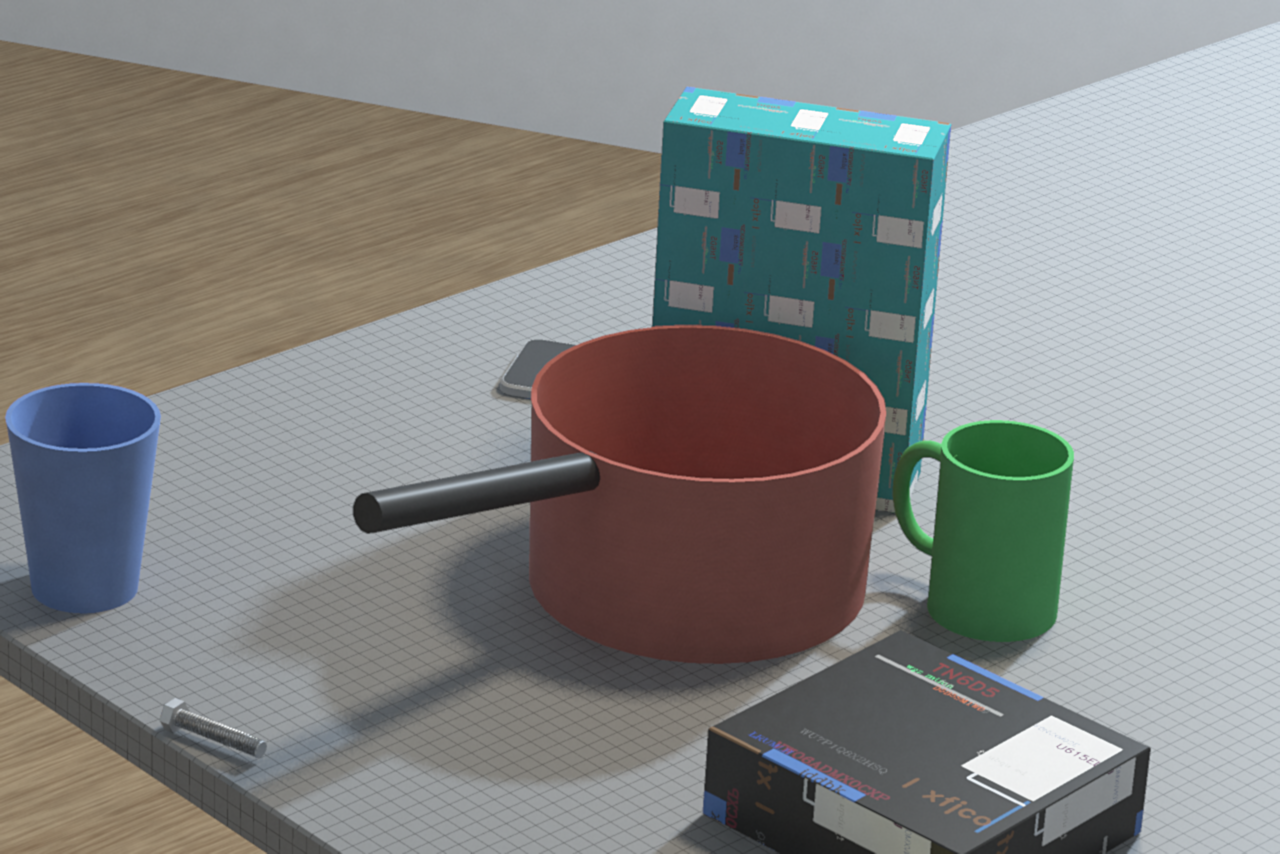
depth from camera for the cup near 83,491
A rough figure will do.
2.4 m

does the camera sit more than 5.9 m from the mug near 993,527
no

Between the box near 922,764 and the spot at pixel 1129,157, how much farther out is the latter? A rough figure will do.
0.9 m

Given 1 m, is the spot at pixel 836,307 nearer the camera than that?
no

